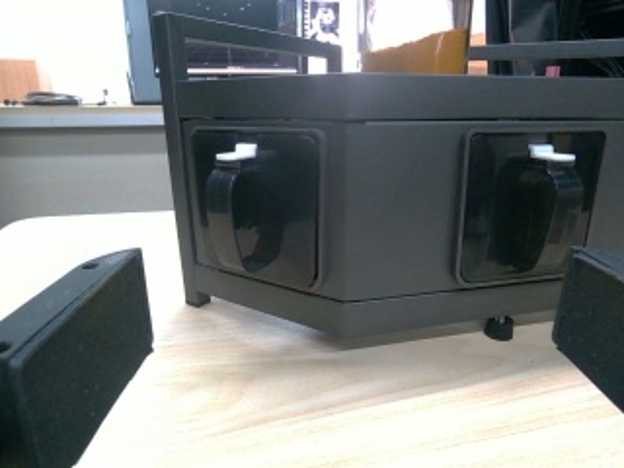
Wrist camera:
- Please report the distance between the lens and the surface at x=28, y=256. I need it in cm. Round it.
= 38
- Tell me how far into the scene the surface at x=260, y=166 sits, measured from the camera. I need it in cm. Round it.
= 21
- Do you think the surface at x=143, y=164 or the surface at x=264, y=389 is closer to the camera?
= surface at x=264, y=389
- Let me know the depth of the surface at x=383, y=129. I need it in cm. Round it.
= 20
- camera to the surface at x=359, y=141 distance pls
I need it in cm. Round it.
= 20
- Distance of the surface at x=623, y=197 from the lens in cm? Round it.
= 25
